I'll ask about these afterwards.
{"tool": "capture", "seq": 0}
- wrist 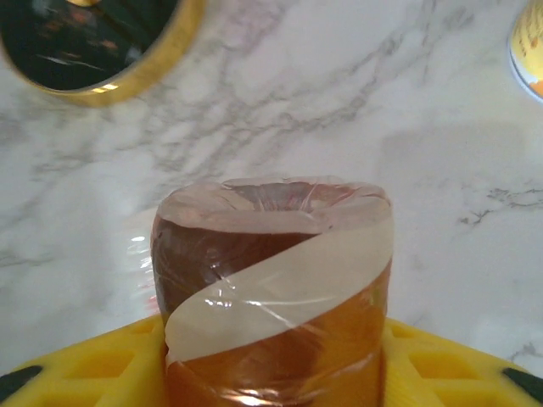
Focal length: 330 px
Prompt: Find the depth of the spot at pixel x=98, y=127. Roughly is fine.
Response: Approx. 9 inches.

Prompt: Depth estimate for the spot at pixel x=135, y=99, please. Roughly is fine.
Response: Approx. 9 inches.

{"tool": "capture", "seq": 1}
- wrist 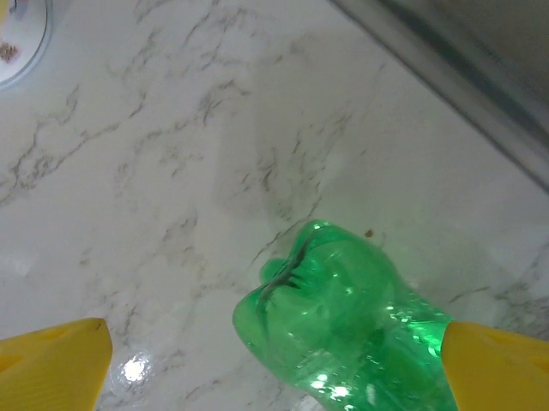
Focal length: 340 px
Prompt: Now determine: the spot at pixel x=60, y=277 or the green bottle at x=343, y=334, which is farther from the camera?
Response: The spot at pixel x=60, y=277.

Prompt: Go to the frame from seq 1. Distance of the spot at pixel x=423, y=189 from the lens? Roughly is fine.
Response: Approx. 6 inches.

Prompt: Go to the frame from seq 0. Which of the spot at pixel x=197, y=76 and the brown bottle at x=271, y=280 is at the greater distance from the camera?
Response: The spot at pixel x=197, y=76.

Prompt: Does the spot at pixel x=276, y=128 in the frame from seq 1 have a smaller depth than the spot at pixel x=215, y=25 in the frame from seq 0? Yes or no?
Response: Yes.

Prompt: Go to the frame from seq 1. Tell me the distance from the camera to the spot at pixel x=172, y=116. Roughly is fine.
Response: Approx. 6 inches.

